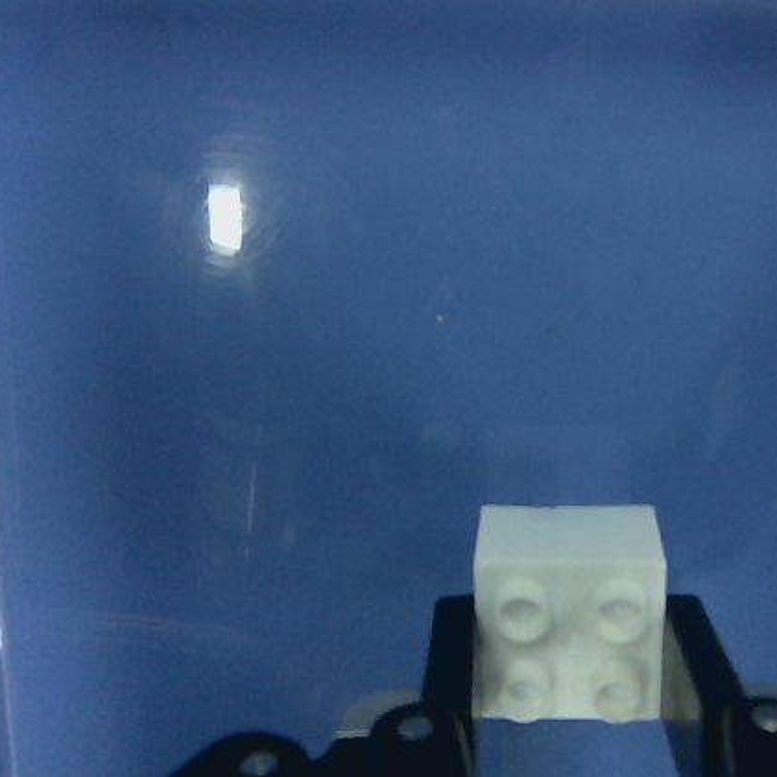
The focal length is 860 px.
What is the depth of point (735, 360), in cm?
16.6
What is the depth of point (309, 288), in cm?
16.5
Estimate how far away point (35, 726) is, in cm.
18.9
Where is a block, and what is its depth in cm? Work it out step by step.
Position in the image: (571, 578)
Endpoints: (569, 506), (569, 717)
Span in pixels = 717 - 506 = 211 px
Actual span ~ 3.6 cm
Depth = focal length * actual span / span in pixels = 860 * 3.6 / 211 = 14.7 cm
